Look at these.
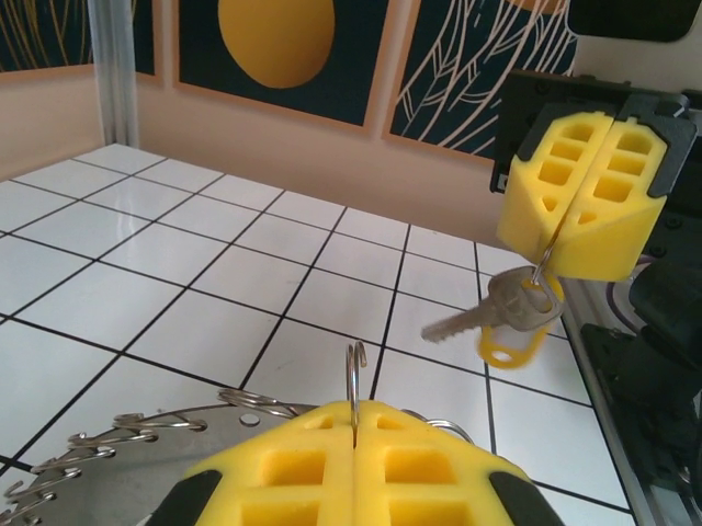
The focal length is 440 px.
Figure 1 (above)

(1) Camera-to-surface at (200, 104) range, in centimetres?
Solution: ~70.4 cm
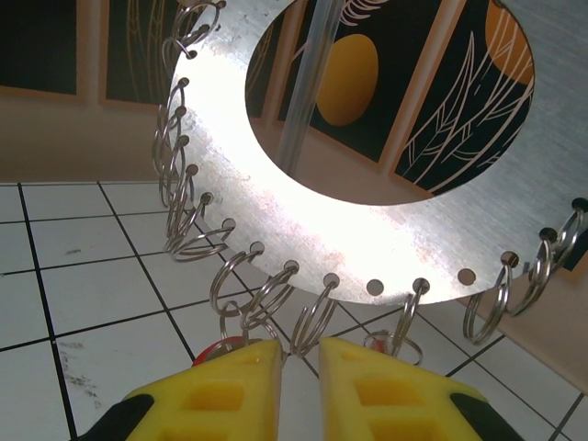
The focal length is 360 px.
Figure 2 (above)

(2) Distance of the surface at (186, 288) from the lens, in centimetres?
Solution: ~41.1 cm
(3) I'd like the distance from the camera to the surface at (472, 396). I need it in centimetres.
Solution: ~6.3 cm
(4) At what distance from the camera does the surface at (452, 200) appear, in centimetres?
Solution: ~9.7 cm
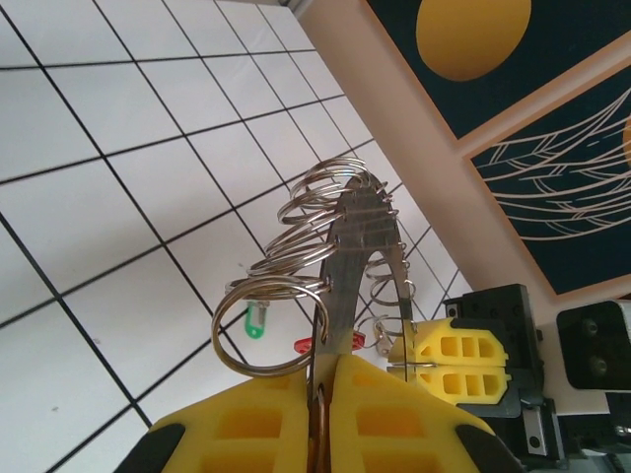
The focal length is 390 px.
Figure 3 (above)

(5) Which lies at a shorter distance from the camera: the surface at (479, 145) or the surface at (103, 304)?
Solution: The surface at (103, 304)
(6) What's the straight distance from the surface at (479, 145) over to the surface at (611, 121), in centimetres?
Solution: ~19.3 cm
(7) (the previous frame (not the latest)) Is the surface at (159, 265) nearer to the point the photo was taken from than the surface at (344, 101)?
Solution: Yes
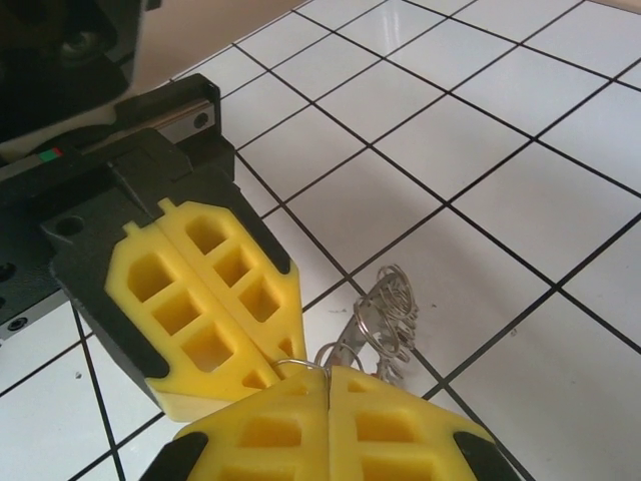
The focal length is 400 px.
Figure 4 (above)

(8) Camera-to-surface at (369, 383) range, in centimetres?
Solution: ~8.0 cm
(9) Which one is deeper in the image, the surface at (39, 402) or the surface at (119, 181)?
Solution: The surface at (39, 402)
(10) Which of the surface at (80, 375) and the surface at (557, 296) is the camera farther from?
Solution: The surface at (80, 375)
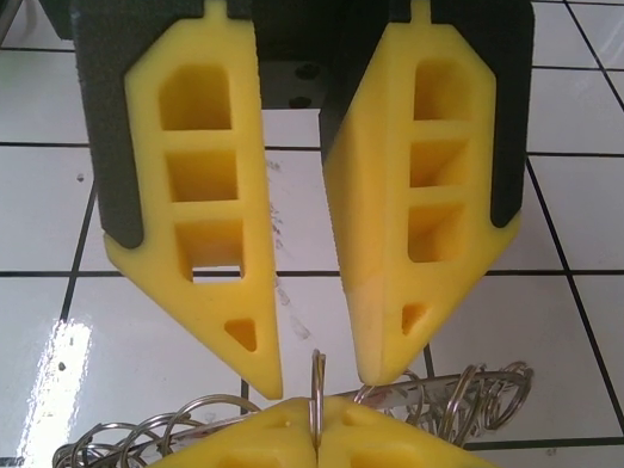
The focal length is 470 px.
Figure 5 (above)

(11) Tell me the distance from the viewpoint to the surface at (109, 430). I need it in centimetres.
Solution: ~22.5 cm
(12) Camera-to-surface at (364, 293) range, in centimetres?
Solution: ~9.3 cm
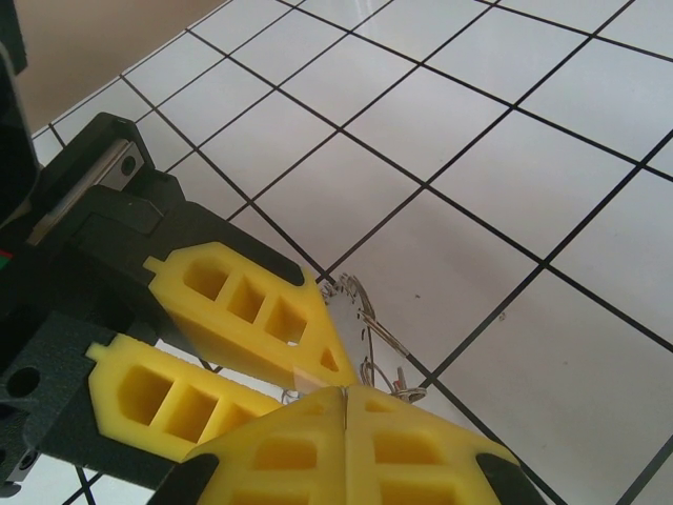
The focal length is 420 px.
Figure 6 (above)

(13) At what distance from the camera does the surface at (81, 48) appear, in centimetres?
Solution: ~52.1 cm
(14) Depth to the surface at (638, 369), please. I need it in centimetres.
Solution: ~21.6 cm
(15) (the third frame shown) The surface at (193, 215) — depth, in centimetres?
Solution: ~40.8 cm
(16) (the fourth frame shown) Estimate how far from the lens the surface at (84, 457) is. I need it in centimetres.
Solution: ~26.7 cm
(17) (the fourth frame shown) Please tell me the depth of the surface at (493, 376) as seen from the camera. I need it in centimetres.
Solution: ~23.9 cm
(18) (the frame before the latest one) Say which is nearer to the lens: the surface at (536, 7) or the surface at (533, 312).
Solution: The surface at (533, 312)
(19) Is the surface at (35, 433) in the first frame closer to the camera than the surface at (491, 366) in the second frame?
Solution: Yes
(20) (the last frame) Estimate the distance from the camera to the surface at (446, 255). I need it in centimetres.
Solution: ~27.6 cm
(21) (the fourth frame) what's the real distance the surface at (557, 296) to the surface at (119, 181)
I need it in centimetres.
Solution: ~26.3 cm
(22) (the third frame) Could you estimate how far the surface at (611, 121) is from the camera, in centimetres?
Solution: ~59.4 cm
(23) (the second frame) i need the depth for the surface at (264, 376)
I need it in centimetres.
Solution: ~7.1 cm
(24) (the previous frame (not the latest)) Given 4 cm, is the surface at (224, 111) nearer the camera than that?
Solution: No
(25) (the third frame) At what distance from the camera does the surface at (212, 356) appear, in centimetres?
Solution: ~35.9 cm
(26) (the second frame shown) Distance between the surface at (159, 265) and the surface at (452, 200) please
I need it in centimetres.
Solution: ~39.8 cm
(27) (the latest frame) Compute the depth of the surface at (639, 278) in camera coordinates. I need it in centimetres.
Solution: ~23.8 cm
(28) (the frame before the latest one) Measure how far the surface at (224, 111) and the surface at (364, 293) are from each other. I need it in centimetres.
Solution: ~4.3 cm
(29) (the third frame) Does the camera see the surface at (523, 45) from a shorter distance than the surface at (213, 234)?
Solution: No
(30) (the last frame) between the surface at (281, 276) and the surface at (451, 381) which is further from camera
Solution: The surface at (451, 381)
